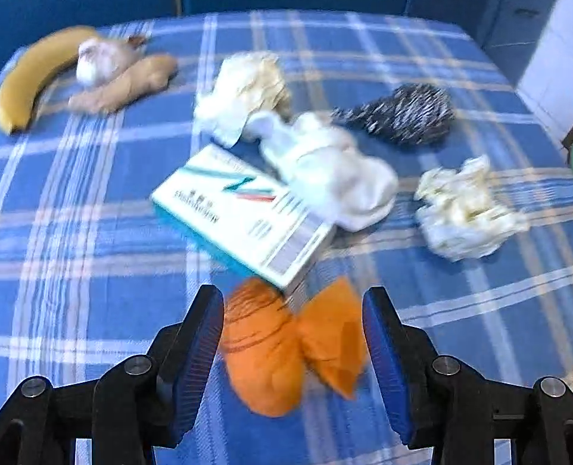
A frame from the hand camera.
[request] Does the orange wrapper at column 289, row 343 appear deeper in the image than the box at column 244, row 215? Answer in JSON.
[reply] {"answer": false}
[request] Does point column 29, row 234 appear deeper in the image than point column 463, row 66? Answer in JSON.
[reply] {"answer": false}
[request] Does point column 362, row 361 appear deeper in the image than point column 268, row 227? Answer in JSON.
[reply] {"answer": false}
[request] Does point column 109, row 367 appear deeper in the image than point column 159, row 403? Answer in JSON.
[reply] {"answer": true}
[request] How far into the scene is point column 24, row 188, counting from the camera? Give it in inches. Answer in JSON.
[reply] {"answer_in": 8.3}
